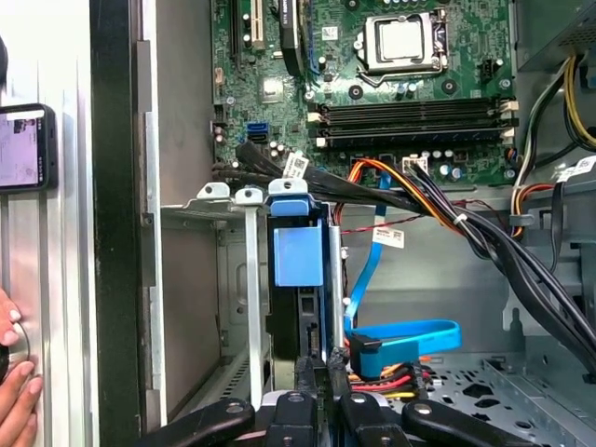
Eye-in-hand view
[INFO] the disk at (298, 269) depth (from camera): 16.3cm
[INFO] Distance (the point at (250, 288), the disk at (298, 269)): 2.4cm
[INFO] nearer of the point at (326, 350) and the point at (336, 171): the point at (326, 350)
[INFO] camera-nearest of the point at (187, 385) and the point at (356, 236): the point at (187, 385)
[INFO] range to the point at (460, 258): 31.1cm
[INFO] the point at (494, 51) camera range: 29.3cm
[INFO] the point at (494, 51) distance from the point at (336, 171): 15.8cm
